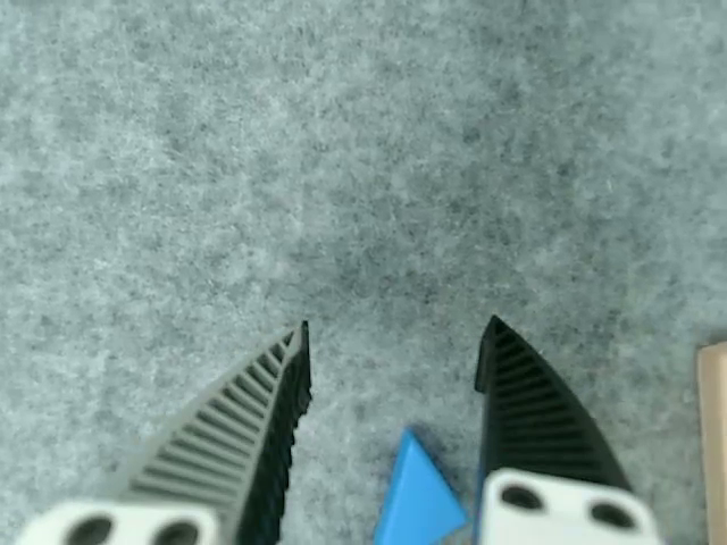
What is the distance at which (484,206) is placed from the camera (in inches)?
5.50

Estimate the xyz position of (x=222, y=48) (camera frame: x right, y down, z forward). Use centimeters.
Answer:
(-3.2, -5.4, 12.8)

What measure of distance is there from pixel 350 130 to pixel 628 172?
0.253ft

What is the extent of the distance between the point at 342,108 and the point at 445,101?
27 millimetres

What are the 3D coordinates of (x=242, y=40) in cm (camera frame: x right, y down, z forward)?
(-2.7, -5.6, 12.8)

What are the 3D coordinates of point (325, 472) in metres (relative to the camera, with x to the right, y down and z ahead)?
(-0.007, 0.059, 0.148)

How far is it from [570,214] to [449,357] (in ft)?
0.169

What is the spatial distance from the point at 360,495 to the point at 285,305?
6.1cm

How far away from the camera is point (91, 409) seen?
0.137m

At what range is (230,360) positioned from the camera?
0.138m

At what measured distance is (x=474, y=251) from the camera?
0.141 m

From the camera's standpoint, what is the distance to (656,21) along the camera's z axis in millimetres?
136

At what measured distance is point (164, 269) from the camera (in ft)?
0.434

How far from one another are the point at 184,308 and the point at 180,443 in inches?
2.10

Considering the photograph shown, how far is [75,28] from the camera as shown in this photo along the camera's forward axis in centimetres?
12.3

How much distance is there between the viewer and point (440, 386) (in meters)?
0.146

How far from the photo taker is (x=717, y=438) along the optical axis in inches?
5.77

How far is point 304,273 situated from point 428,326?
37mm
